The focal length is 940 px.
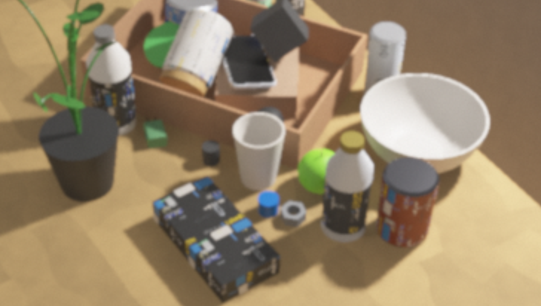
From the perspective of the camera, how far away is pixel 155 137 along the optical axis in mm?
1429

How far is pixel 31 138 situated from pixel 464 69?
35.77 inches

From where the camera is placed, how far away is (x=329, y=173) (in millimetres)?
1247

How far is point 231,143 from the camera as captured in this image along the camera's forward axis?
1.445 metres

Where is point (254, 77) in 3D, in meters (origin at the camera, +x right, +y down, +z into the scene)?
(-0.024, -0.116, 1.462)

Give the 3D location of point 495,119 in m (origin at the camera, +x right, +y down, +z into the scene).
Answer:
(0.447, -0.066, 1.898)

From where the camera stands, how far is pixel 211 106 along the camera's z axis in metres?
1.410

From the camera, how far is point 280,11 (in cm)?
145.0

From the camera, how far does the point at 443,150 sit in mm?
1445

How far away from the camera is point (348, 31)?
153.8cm

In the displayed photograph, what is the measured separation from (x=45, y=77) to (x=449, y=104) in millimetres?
660

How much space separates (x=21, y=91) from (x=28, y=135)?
111mm

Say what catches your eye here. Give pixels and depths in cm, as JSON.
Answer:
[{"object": "jar", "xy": [196, 52], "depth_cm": 145.6}, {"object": "bowl", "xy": [424, 121], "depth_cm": 147.9}, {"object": "can", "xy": [406, 201], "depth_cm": 124.2}]

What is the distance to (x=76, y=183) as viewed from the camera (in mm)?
1322
